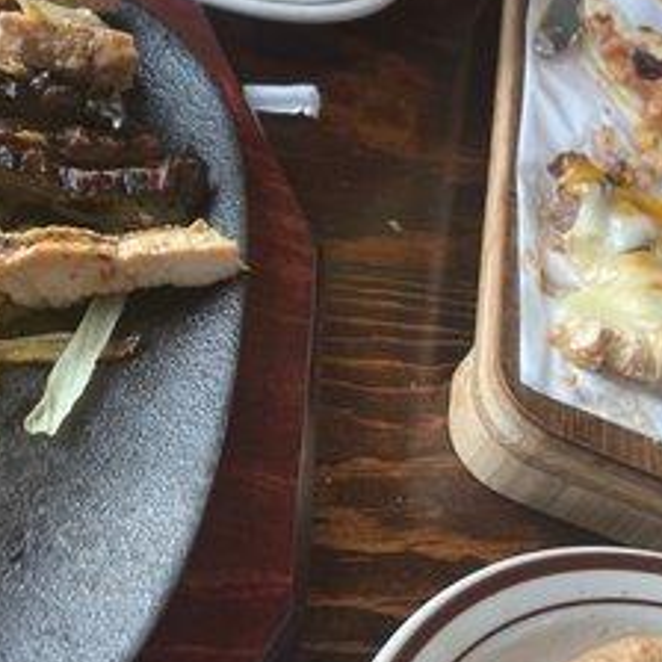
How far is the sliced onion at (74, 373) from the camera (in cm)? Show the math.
Opposite edges: (112, 295), (39, 435)
True size ≈ 4.5 cm
Size in the image = √((112 − 39)² + (435 − 295)²) = 158 px
Focal length ≈ 1270 px
Depth = focal length × true size ÷ size in the image = 1270 × 4.5 ÷ 158 = 36.2 cm
